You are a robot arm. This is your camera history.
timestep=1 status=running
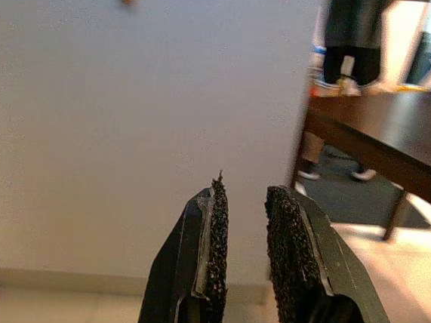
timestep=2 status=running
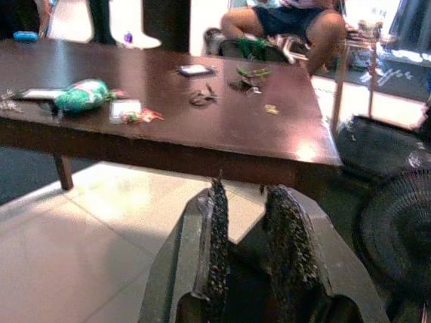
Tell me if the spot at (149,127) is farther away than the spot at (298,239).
yes
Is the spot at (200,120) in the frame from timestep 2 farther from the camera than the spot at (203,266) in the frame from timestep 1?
yes
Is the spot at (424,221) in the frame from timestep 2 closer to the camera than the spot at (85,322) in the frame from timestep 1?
yes
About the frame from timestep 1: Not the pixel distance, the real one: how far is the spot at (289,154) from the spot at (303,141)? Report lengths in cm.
5.0 centimeters
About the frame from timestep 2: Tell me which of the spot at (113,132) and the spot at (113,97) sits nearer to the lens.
the spot at (113,132)
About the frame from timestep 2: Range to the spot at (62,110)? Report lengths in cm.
59.9 centimeters
